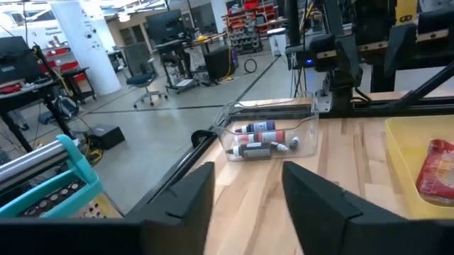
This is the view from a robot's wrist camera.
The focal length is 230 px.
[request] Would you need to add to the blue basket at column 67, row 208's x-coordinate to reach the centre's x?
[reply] yes
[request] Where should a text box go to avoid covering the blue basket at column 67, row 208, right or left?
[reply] right
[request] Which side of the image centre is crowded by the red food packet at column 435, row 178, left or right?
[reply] right
